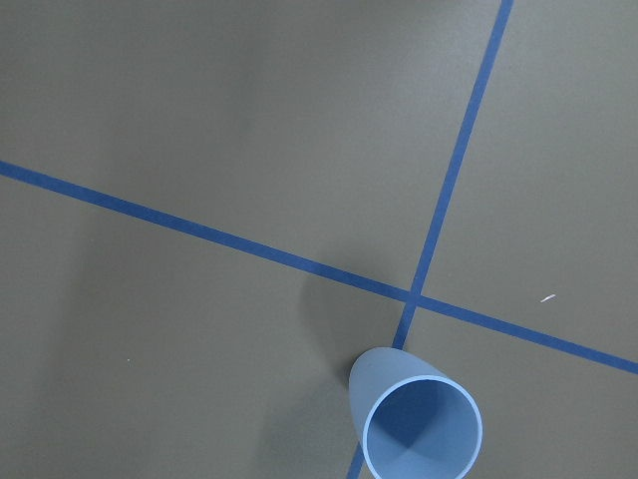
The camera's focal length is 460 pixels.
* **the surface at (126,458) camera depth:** 0.366m
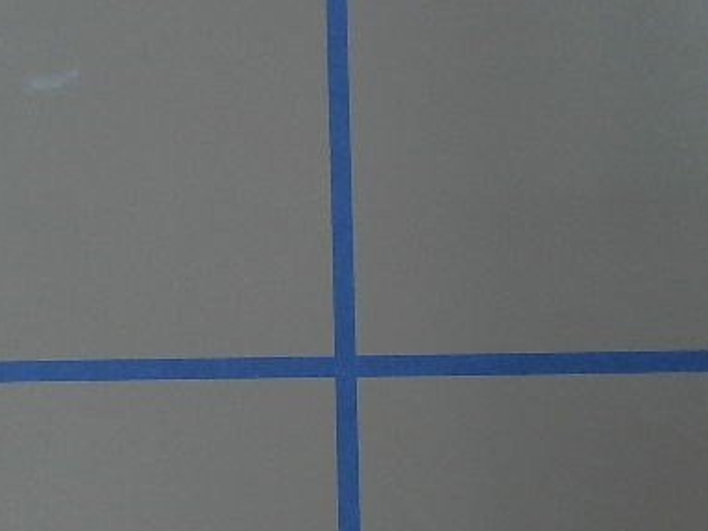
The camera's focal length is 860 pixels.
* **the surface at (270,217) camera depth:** 0.406m
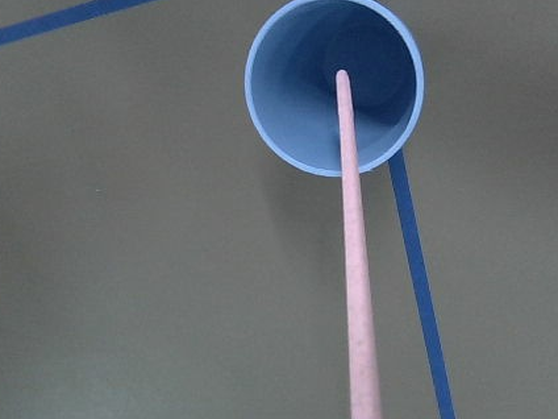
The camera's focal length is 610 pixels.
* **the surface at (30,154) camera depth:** 0.437m
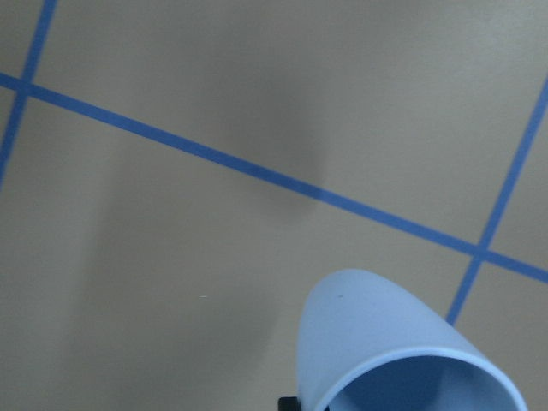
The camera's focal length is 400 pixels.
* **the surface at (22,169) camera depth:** 0.282m
